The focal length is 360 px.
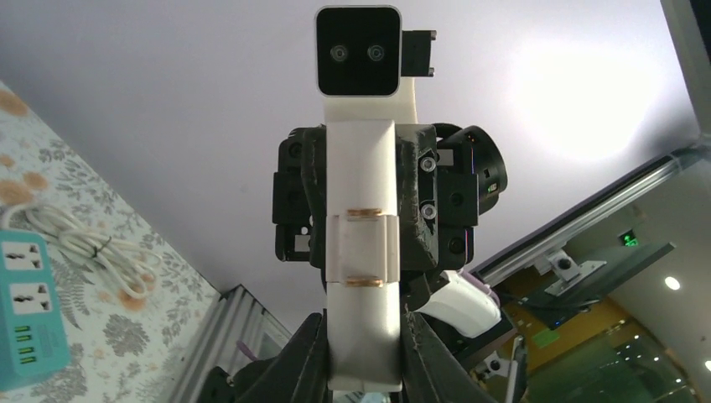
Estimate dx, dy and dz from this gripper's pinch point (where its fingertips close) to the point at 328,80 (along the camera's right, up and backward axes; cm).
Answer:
(-1.6, 9.4, -8.5)

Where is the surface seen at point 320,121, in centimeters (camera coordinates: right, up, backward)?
(-6.5, 14.2, -65.4)

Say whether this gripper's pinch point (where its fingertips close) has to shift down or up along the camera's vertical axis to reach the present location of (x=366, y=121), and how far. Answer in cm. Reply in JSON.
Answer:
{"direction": "up", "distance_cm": 5.4}

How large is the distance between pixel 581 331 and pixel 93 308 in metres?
5.192

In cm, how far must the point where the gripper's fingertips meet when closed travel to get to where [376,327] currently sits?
1.7

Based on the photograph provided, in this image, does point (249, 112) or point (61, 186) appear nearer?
point (61, 186)

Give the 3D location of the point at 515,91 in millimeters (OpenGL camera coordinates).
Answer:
(284, 196, -647)

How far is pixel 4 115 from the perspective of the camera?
1.679 ft

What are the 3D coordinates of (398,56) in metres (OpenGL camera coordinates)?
(0.020, 0.070, -0.176)

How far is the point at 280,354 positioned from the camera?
2.70 inches

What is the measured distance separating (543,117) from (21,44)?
89.2 centimetres

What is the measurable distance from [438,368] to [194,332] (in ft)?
2.004

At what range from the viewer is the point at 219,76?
24.17 inches

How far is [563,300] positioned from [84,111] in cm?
89.6

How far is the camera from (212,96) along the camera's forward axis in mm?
624

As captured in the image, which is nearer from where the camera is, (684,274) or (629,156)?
(629,156)

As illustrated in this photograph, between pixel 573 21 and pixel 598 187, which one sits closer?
pixel 573 21

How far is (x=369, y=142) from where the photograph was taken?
0.086 meters

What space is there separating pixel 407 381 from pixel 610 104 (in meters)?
0.783

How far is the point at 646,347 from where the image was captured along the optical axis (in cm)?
400.9

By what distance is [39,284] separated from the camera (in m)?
0.386

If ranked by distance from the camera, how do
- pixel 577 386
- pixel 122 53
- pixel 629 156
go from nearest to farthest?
1. pixel 122 53
2. pixel 629 156
3. pixel 577 386

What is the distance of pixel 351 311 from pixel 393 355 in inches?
0.54

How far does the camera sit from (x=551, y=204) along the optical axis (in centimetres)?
73.7

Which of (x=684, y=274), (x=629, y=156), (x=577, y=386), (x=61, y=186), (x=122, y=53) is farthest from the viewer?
(x=577, y=386)

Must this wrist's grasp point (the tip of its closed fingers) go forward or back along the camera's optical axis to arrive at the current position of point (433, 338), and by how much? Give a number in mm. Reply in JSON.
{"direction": "back", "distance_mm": 21}

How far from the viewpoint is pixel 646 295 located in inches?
151.25
